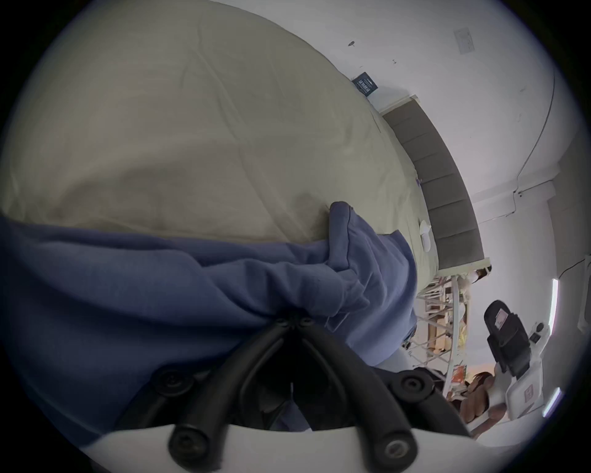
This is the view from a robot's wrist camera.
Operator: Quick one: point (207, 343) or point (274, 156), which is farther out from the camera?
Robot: That would be point (274, 156).
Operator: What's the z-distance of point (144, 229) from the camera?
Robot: About 2.4 in.
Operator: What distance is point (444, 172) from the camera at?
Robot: The camera is 27.5 in from point (444, 172).
